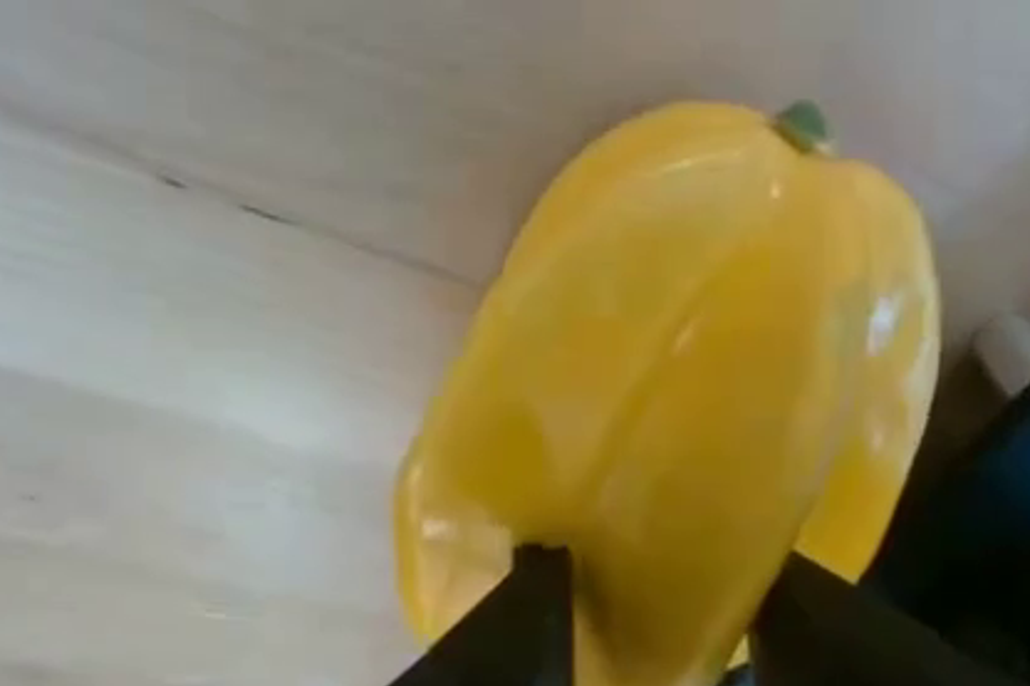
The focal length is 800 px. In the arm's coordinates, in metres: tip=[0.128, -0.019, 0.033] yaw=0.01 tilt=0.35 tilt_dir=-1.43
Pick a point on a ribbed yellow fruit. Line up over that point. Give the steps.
Ribbed yellow fruit: pixel (677, 412)
Spot straight below the gripper: (650, 578)
Offset right in the image ~ 0.001 m
Offset up in the image ~ 0.027 m
Image right, in the arm's axes = (cos(yaw), sin(yaw)) = (cos(0.01), sin(0.01)) = (1.000, 0.010)
Image up, in the arm's axes = (-sin(yaw), cos(yaw)) = (-0.010, 1.000)
Move = offset right * image right + offset up * image up = 0.001 * (1.000, 0.010) + 0.027 * (-0.010, 1.000) = (0.001, 0.027) m
Goal = tip + move = (0.128, -0.019) + (0.001, 0.027) = (0.129, 0.008) m
Length of the move = sqrt(0.001**2 + 0.027**2) = 0.027 m
Lined up before moving (within 0.02 m)? 0.027 >= 0.02, so no
